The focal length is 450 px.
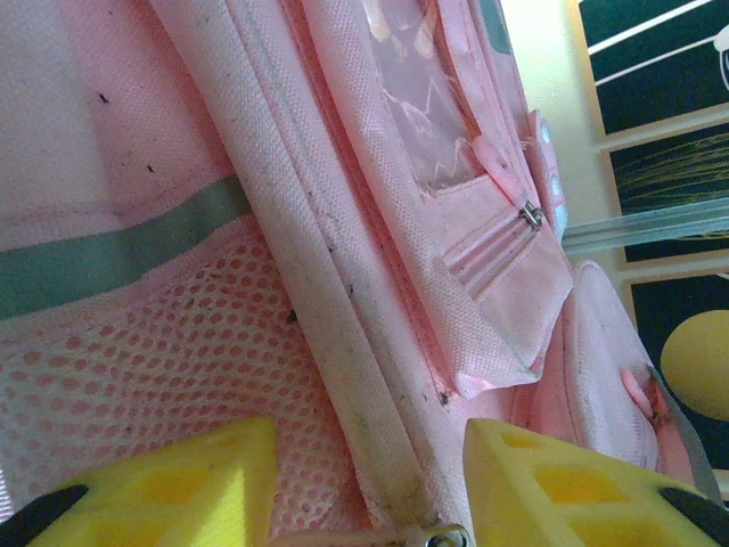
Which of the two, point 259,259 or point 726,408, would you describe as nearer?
point 259,259

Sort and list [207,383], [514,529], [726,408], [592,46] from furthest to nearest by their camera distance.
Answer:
1. [726,408]
2. [592,46]
3. [207,383]
4. [514,529]

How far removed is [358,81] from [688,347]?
864 mm

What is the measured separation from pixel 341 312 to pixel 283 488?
0.037 m

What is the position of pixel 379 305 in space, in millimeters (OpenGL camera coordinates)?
(4, -6, -95)

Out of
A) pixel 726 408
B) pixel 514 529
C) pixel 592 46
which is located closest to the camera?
pixel 514 529

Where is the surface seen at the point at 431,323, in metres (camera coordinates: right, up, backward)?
(0.016, -0.011, -0.105)

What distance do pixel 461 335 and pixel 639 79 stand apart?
0.598m

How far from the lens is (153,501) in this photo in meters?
0.063

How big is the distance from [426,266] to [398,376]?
26mm

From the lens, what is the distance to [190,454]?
0.241ft

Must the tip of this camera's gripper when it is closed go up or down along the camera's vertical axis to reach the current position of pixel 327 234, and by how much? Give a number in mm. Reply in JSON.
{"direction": "up", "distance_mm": 42}

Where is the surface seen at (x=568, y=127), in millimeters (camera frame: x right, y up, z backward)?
(289, 208, -626)

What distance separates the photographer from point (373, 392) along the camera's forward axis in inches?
3.55

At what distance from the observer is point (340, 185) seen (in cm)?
9.5

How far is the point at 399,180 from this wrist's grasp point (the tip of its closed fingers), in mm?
57

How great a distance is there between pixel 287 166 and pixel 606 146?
0.708 m

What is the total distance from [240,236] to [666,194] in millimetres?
874

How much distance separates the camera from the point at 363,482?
0.091 meters

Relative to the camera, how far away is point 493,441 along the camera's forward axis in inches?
3.10

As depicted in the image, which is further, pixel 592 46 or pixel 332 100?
pixel 592 46

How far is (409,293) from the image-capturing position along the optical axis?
0.348ft

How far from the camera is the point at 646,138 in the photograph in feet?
2.095

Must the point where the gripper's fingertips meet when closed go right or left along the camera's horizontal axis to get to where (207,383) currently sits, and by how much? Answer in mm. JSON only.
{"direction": "left", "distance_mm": 32}

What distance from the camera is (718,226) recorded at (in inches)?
30.46

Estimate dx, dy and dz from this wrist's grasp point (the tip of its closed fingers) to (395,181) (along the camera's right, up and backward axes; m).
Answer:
(0.006, 0.055, -0.008)

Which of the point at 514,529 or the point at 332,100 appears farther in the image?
the point at 332,100
